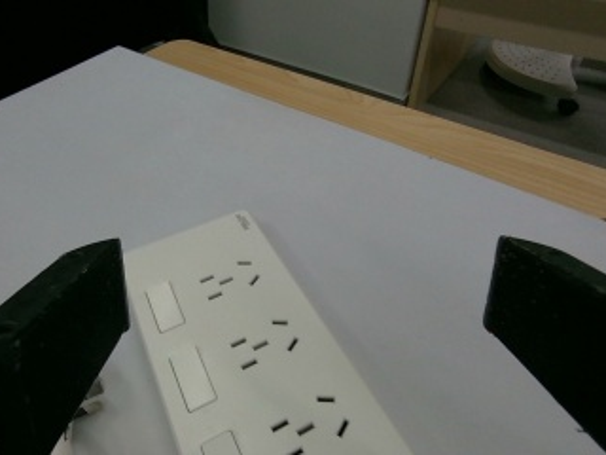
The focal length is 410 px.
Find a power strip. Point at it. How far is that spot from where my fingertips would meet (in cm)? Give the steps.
Where the fingertips would meet: at (302, 251), depth ≈ 11.2 cm
Power strip: at (249, 351), depth ≈ 19.9 cm
Ahead = object depth - fingertip depth = 19.9 - 11.2 = 8.7 cm
Right of the fingertips ≈ -1.9 cm
Down from the fingertips ≈ 5.4 cm
Straight-line distance = sqrt(ahead^2 + right^2 + down^2) = sqrt(8.7^2 + (-1.9)^2 + 5.4^2) = 10.4 cm
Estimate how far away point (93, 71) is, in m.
0.471
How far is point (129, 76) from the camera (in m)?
0.458
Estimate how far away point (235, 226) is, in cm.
25.8
